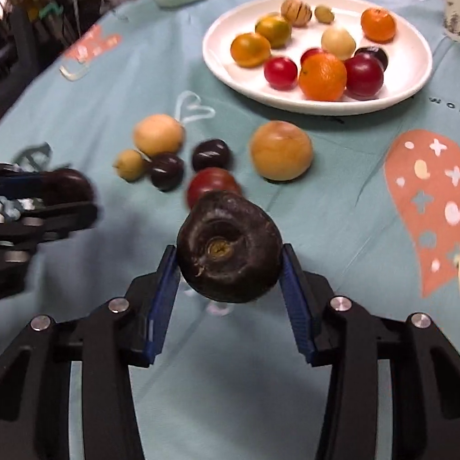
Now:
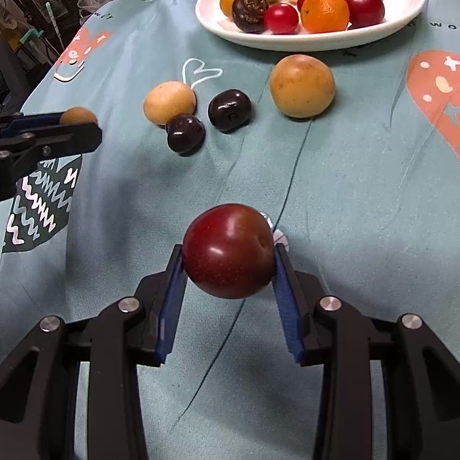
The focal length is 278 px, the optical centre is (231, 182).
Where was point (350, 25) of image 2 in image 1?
[345, 91]
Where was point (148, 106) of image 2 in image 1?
[137, 135]
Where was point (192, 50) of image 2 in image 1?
[191, 82]
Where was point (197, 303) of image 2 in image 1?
hidden
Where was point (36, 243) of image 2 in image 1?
hidden
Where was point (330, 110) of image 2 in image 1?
[303, 177]
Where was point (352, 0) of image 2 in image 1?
[353, 67]
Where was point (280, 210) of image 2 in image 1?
hidden
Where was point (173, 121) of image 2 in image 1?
[156, 157]
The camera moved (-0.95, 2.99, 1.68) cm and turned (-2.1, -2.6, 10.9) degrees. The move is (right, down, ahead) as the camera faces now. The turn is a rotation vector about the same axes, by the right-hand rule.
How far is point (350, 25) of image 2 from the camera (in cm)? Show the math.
Match in image 1: (345, 91)
Lens distortion: too large to triangulate
Depth by eye: about 20.2 cm
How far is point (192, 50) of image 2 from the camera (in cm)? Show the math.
Match in image 1: (191, 82)
Lens distortion: too large to triangulate
Depth by eye: about 27.4 cm
